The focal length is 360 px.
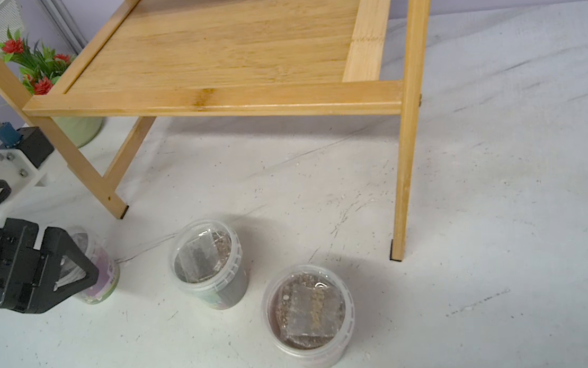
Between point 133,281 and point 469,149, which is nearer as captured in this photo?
point 133,281

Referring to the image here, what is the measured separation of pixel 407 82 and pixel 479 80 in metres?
0.320

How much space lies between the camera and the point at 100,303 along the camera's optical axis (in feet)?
1.219

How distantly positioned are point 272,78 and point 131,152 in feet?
0.939

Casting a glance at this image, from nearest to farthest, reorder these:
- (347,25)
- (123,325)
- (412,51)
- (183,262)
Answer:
(412,51) < (347,25) < (183,262) < (123,325)

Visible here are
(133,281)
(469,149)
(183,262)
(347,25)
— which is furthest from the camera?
(469,149)

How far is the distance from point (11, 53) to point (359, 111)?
0.489 meters

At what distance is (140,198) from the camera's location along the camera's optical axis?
458mm

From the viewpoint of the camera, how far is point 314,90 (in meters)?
0.236

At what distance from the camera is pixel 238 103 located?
0.244 meters

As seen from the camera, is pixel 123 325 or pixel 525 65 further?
pixel 525 65

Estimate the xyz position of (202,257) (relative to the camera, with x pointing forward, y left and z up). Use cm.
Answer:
(31.6, 8.5, -6.3)

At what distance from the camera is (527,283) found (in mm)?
325

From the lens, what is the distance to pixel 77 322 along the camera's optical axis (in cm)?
36.1

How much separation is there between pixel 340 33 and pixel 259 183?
8.03 inches

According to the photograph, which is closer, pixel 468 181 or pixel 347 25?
pixel 347 25

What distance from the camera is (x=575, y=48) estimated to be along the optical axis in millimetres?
474

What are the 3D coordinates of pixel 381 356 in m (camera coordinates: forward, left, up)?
(0.305, -0.069, -0.133)

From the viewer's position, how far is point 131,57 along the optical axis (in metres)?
0.328

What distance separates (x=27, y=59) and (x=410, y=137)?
1.696 ft

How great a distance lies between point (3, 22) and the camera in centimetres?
49.6

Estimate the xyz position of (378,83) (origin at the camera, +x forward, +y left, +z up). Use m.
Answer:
(0.227, -0.048, 0.056)

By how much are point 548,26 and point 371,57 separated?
0.382 m
